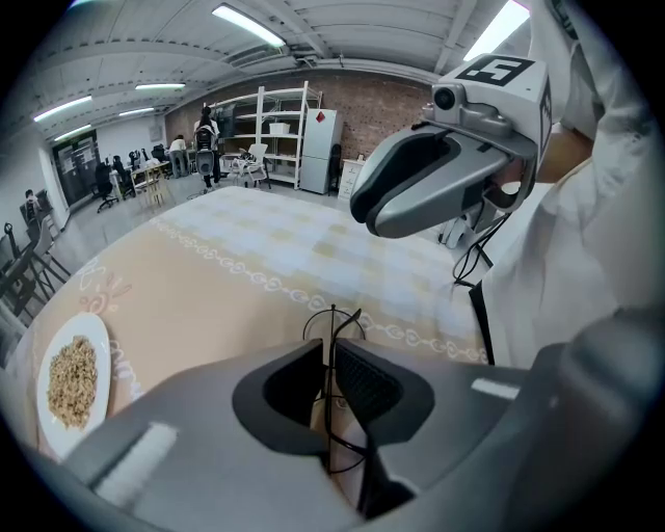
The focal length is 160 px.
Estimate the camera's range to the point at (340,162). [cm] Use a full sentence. Looking through the camera, the point at (340,162) is about 271.4 centimetres away.
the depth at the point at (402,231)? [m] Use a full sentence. Seen from the camera, the point at (402,231) lies at a depth of 0.084 metres.
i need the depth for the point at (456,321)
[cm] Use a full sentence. The z-distance from the camera to the point at (456,321) is 15.6 centimetres.
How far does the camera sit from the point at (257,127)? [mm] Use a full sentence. From the viewpoint of this photo, the point at (257,127) is 2415 millimetres away.
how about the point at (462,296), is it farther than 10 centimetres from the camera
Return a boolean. True
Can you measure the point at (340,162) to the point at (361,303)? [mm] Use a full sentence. In the real scene, the point at (340,162) and the point at (361,303) are separated by 3235 millimetres, point to point.
